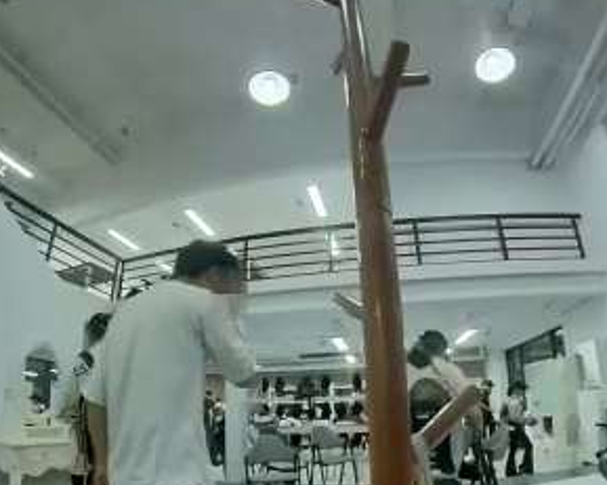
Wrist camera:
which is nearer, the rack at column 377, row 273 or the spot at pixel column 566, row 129 rack at column 377, row 273
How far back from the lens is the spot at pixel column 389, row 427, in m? 0.19
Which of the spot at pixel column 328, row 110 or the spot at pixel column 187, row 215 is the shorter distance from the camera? spot at pixel column 328, row 110
